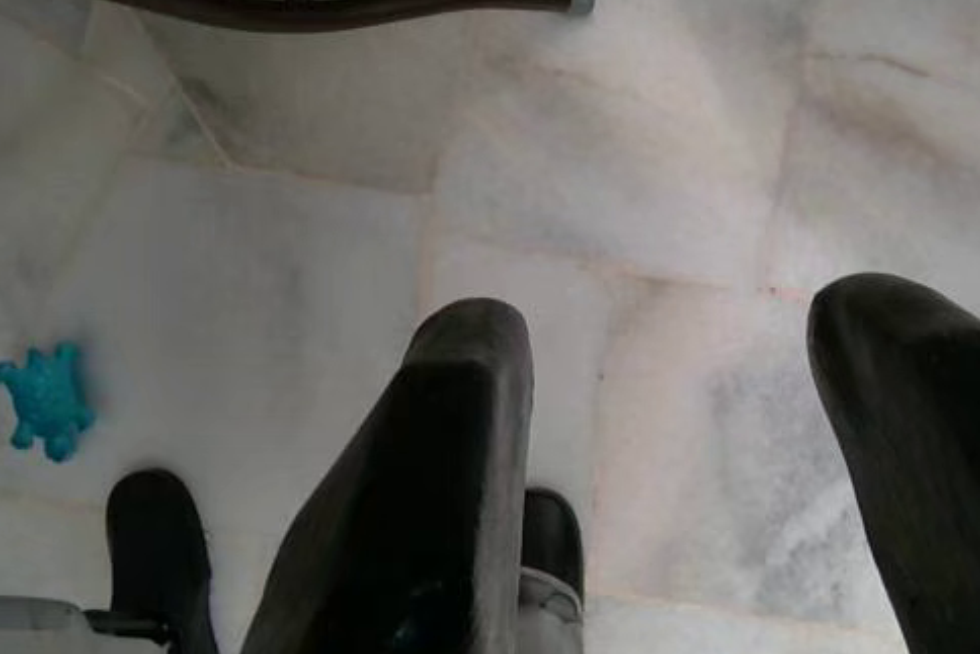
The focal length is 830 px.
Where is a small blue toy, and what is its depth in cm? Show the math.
Position in the image: (47, 389)
Edge pixels: (30, 349), (57, 461)
Span in the image = √((57 − 30)² + (461 − 349)²) = 115 px
True span ≈ 9.1 cm
Depth = focal length × true span / span in the image = 830 × 9.1 / 115 = 65.7 cm
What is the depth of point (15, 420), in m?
0.65
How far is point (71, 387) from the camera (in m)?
0.64
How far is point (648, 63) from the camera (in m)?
0.68
